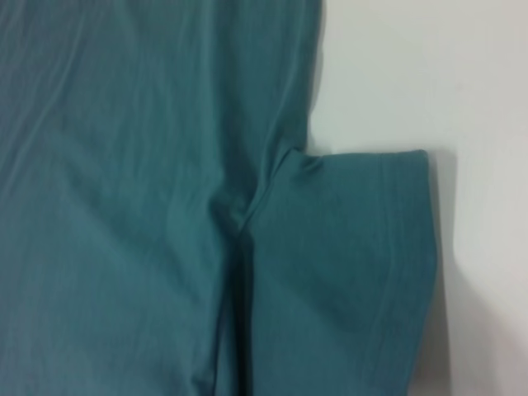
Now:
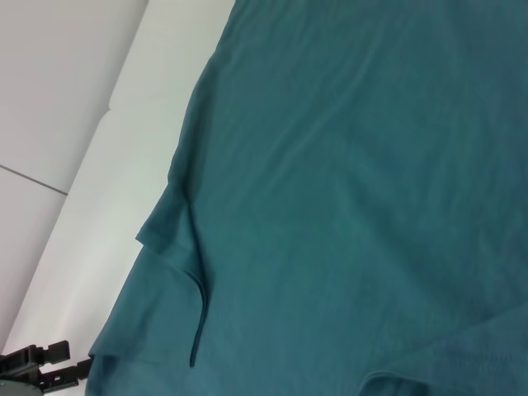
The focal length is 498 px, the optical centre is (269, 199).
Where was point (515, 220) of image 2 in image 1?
[179, 170]
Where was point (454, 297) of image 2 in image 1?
[145, 247]
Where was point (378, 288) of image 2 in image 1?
[93, 259]
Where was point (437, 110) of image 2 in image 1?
[124, 91]
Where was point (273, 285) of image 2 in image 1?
[14, 287]
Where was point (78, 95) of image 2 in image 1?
out of view
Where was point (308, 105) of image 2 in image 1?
[30, 109]
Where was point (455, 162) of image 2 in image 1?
[139, 133]
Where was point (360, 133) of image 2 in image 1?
[71, 125]
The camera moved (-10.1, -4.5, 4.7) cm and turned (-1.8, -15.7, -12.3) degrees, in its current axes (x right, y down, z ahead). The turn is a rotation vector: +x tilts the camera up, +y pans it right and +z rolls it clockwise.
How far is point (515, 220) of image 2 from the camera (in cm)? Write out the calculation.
In image 1: (179, 170)
Lens distortion: small
Without the rotation = (179, 170) rotated by (1.8, 15.7, 12.3) degrees = (325, 151)
Disparity in x = 325 - 515 = -190 px
Pixels from centre = 325 - 269 = 56 px
Depth = (focal length * move right - pixels from centre * move ahead) / disparity = (498 * (-10.1) - 56 * 4.7) / (-190) = (-5029.8 - 263.2) / (-190) = -5293 / (-190) = 27.9 cm
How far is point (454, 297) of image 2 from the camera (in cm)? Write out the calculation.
In image 1: (145, 247)
Lens distortion: small
Without the rotation = (145, 247) rotated by (1.8, 15.7, 12.3) degrees = (278, 218)
Disparity in x = 278 - 454 = -176 px
Pixels from centre = 278 - 269 = 9 px
Depth = (focal length * move right - pixels from centre * move ahead) / disparity = (498 * (-10.1) - 9 * 4.7) / (-176) = (-5029.8 - 42.3) / (-176) = -5072.1 / (-176) = 28.8 cm
